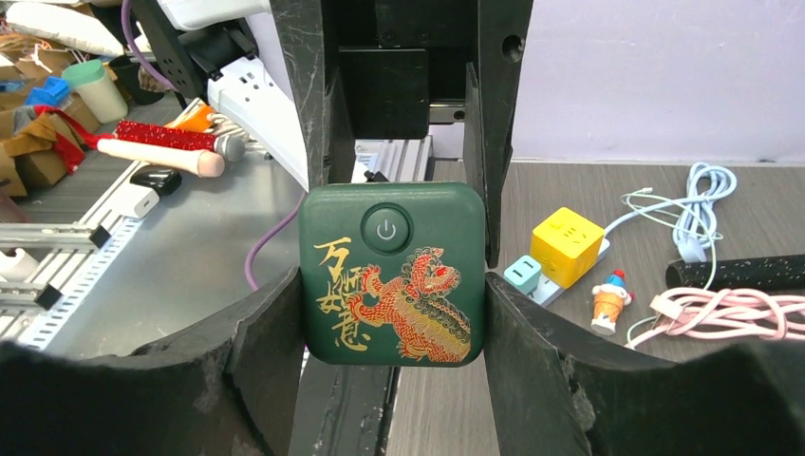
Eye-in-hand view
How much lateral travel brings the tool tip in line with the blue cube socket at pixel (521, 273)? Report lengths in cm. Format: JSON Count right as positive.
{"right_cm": 13.3}

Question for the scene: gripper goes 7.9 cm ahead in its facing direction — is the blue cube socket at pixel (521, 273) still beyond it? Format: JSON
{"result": true}

